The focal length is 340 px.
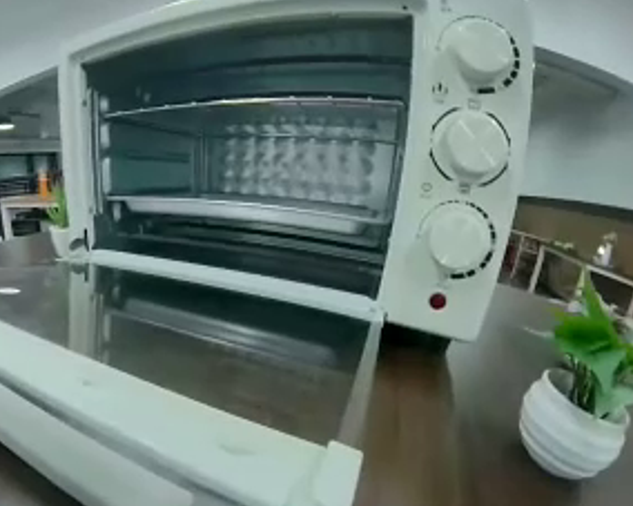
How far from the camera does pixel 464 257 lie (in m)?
0.240

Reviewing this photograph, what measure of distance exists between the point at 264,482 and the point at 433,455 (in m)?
0.120

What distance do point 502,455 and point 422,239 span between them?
14.9 centimetres

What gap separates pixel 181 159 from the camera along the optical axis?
0.506 meters

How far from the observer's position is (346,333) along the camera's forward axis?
22.4 cm

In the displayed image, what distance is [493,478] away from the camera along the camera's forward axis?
5.82 inches

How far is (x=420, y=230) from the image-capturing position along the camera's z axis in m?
0.257

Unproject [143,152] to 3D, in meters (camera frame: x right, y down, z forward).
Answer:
(-0.216, -0.145, 0.416)

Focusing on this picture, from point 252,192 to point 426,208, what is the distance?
346mm

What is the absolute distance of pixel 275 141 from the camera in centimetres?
52.2

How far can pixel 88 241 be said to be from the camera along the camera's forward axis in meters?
0.332

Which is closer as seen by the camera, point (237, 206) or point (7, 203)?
point (237, 206)

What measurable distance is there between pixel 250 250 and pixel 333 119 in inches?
9.77

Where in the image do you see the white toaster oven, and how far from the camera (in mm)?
(302, 148), 516 mm

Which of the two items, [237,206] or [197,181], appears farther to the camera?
[197,181]

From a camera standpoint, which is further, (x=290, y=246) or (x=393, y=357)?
(x=290, y=246)

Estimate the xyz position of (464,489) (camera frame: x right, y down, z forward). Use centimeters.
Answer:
(7.9, 10.3, 13.8)

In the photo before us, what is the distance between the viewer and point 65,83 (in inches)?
11.65

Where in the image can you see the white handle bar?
(123,404)
